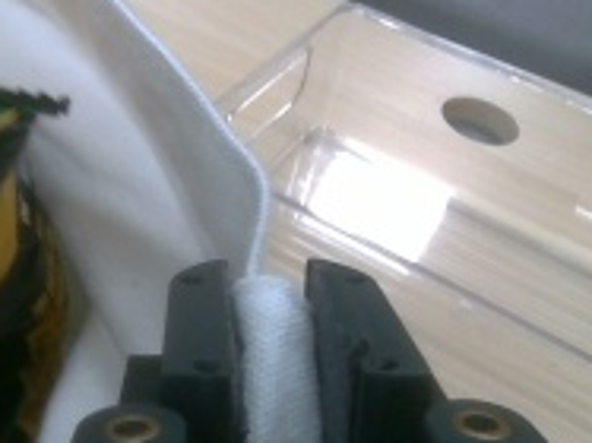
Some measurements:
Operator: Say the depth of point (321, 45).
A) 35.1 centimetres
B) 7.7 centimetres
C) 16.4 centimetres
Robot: A)
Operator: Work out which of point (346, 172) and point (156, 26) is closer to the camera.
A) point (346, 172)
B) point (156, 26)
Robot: A)
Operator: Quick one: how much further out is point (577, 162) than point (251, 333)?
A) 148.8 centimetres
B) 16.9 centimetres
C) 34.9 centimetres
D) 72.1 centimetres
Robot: C)
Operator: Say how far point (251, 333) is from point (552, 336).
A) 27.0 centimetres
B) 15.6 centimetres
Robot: A)
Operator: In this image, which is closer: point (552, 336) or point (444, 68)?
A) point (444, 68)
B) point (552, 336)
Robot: B)
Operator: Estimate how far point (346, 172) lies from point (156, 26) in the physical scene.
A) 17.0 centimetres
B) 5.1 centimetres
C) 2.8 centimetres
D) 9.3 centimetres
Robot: A)
